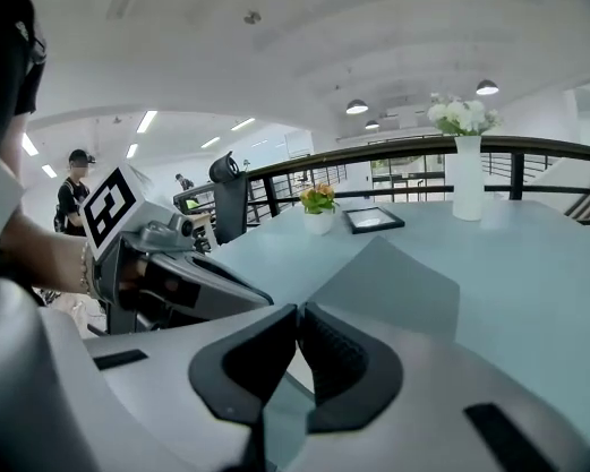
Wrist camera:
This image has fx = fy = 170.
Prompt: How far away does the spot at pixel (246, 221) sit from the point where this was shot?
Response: about 991 millimeters

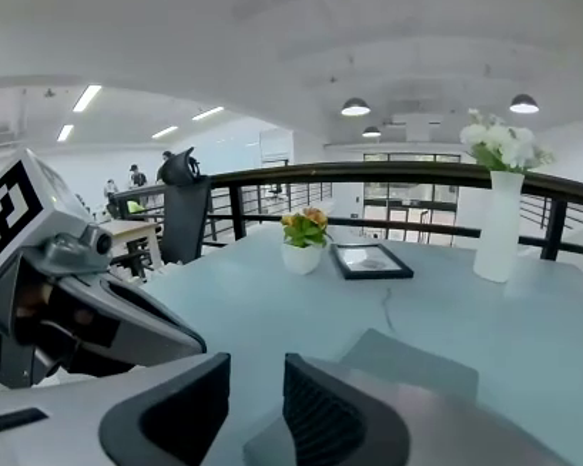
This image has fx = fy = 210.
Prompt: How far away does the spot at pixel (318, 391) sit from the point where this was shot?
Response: about 71 millimeters

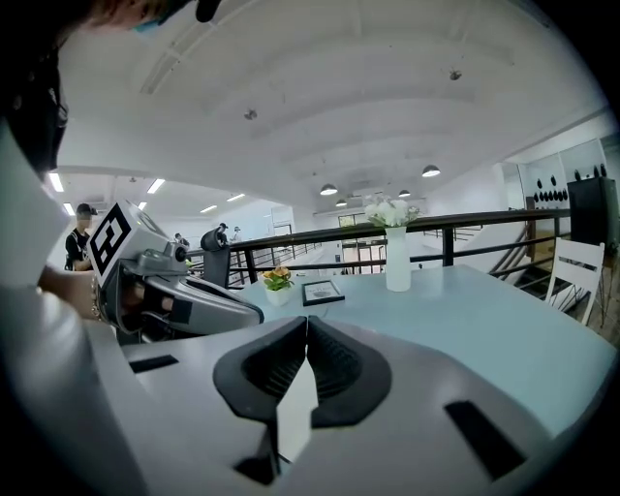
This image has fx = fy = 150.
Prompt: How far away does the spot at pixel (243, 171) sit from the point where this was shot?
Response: about 2958 millimeters

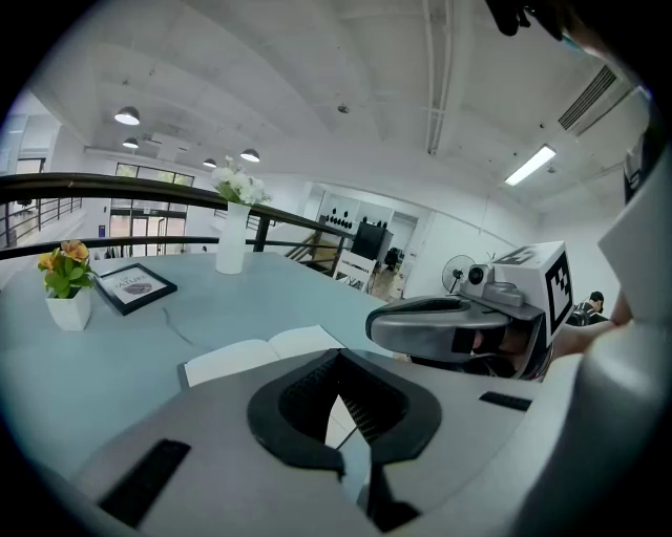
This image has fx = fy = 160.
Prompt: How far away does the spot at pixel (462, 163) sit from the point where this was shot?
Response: about 2475 millimeters

